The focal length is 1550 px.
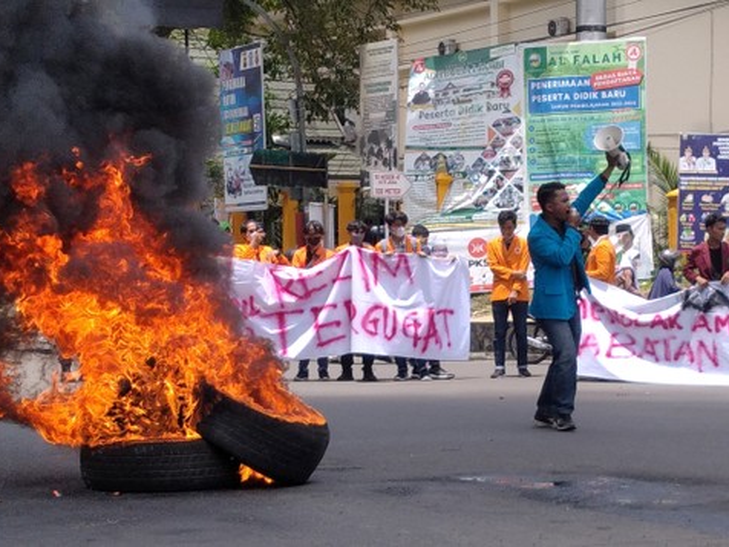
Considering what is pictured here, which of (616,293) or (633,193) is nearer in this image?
(616,293)

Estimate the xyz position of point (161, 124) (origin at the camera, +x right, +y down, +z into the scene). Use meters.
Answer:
(-1.12, -0.82, 8.59)

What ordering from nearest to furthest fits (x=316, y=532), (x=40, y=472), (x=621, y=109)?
(x=316, y=532) < (x=40, y=472) < (x=621, y=109)

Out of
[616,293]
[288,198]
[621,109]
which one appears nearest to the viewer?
[616,293]

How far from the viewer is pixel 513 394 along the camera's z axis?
48.1 ft

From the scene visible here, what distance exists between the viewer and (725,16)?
38691 millimetres

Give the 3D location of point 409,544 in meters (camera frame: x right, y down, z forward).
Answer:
(0.20, 1.18, 6.74)

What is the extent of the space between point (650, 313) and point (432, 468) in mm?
7537

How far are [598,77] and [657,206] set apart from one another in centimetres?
1210

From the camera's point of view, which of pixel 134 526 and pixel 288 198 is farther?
pixel 288 198

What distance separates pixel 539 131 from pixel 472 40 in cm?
1604

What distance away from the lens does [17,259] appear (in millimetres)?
8268

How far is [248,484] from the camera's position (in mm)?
8353

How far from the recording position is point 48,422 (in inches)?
325

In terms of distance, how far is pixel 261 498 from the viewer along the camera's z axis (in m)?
7.98

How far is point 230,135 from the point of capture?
1140 inches

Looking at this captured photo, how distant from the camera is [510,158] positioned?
26640 millimetres

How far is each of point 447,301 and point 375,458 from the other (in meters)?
8.28

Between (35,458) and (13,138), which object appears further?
(35,458)

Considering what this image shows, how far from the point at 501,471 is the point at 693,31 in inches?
1226

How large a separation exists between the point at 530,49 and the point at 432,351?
32.3 ft

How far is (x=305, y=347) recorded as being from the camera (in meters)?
17.2

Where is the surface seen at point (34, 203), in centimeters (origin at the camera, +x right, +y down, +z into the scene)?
(-173, -37, 815)
